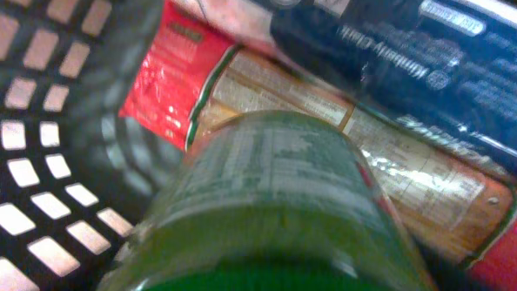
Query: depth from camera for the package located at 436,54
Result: 11 centimetres
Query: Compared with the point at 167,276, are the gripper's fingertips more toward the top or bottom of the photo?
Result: top
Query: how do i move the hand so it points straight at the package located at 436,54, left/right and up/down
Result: right by 7 centimetres / up by 5 centimetres
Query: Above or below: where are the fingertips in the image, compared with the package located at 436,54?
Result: below
